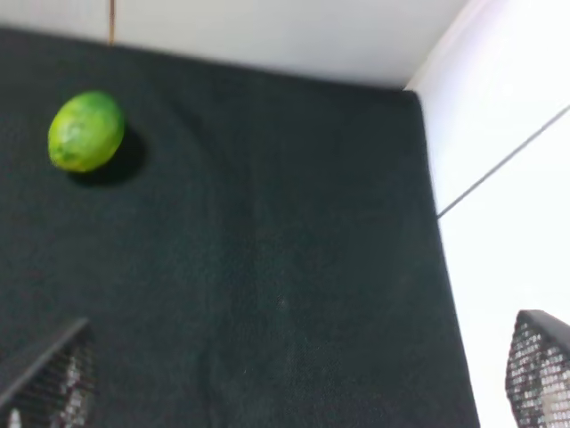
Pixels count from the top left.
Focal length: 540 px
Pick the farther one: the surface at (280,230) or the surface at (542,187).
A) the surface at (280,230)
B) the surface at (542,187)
A

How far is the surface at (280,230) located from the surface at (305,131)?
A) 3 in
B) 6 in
B

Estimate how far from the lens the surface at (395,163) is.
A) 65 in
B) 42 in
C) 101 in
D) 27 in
D

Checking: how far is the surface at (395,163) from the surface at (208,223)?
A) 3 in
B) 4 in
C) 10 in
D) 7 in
C

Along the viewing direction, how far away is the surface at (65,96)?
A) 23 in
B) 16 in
A

